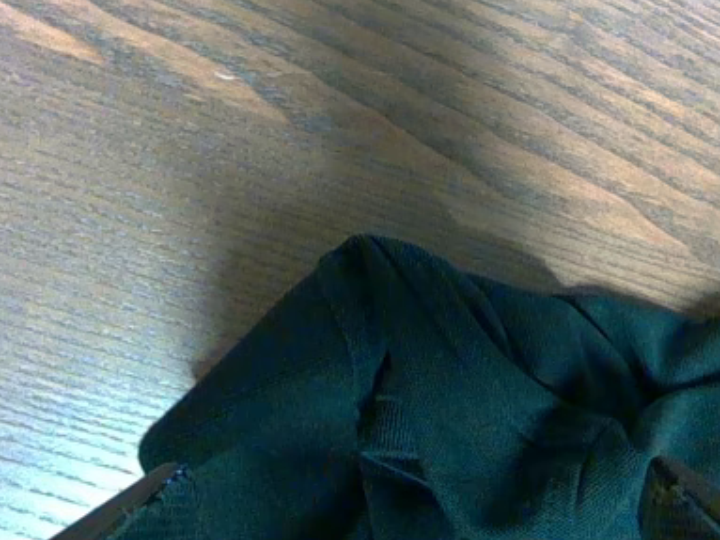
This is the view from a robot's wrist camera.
Input: What lateral offset separates the dark fabric at [422, 433] from the gripper's fingertips?
Output: 0.5 centimetres to the right
Input: In this picture, how far from the camera is the dark fabric at [422, 433]?
Output: 18.3 centimetres
